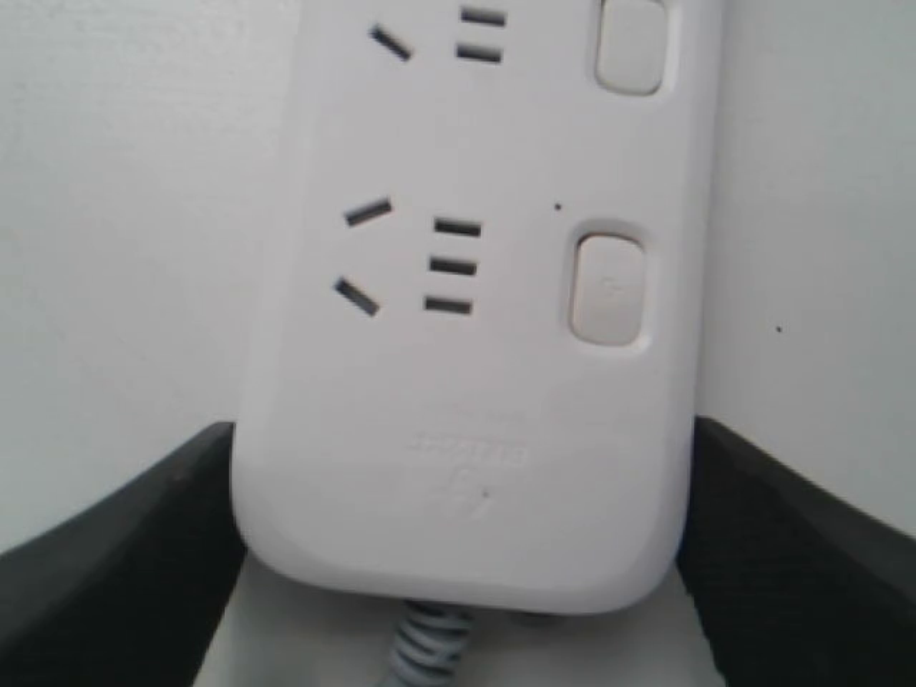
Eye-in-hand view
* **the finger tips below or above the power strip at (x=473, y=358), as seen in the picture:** below
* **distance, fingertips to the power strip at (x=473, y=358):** 29 millimeters
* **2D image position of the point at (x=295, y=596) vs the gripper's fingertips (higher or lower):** lower
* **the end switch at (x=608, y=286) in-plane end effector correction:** 22 millimeters right, then 37 millimeters up
